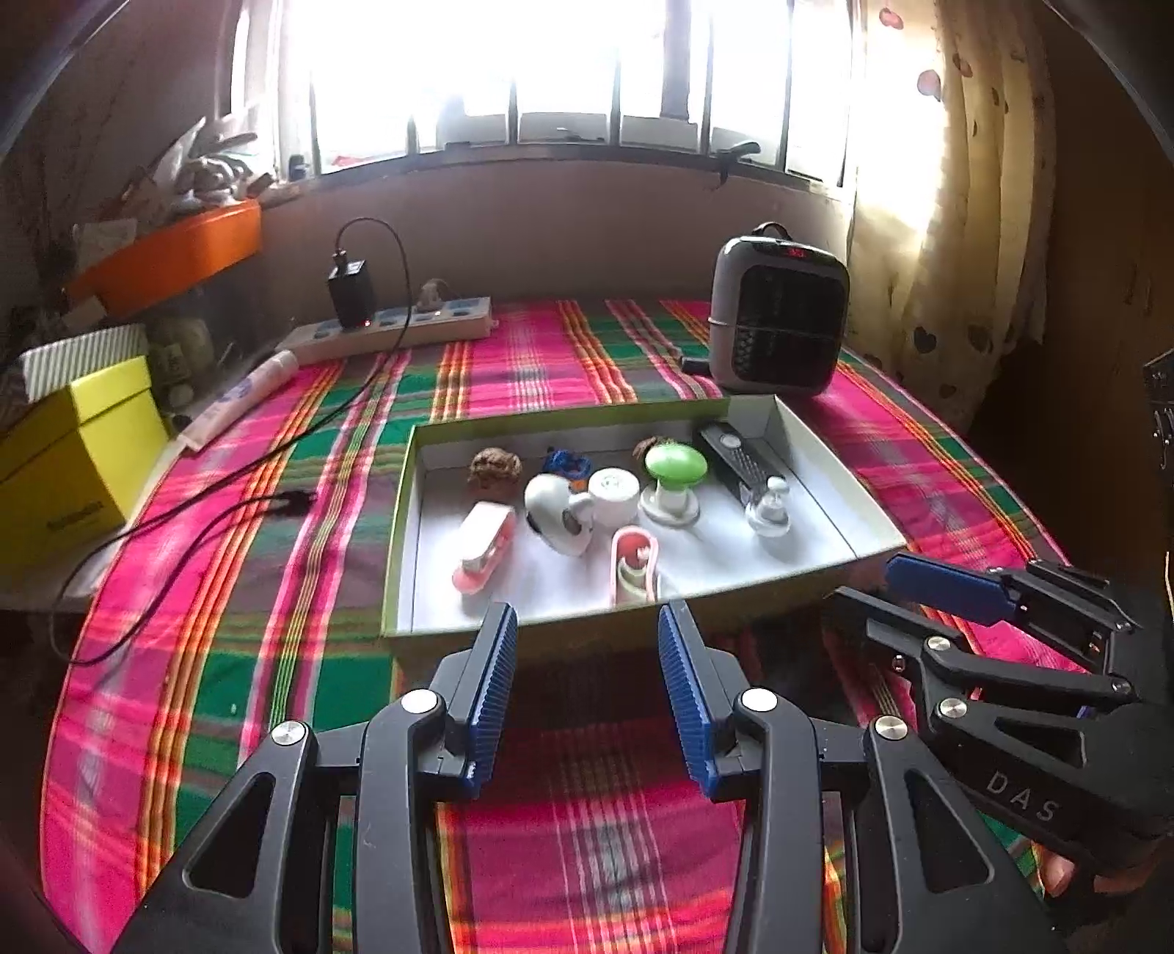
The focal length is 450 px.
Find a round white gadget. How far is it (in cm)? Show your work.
Location: (558, 510)
Edges: (525, 492), (591, 534)
Size in the image = √((591 − 525)² + (534 − 492)²) = 78 px
Real size ≈ 3.7 cm
Distance = focal length × real size / size in the image = 450 × 3.7 / 78 = 21.3 cm
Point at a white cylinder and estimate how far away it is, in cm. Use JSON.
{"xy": [615, 495], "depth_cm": 23.0}
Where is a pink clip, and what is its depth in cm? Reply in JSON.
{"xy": [635, 565], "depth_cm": 20.3}
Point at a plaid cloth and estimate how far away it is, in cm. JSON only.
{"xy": [588, 845], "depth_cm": 12.3}
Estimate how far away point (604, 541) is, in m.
0.232
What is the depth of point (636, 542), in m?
0.209
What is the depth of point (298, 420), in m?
0.325
